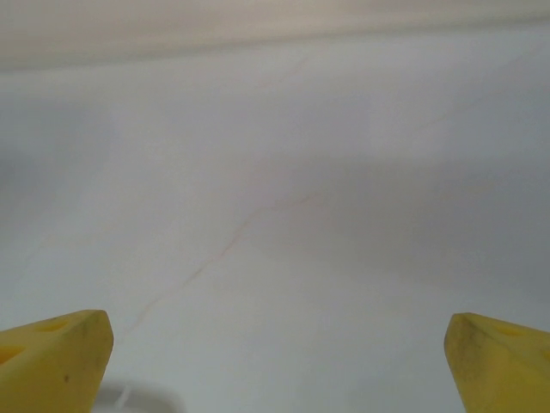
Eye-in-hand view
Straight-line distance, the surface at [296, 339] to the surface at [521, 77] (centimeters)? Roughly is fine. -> 33
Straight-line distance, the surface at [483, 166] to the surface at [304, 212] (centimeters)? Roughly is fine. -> 16
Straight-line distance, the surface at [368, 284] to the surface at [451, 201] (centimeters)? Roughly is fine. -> 10
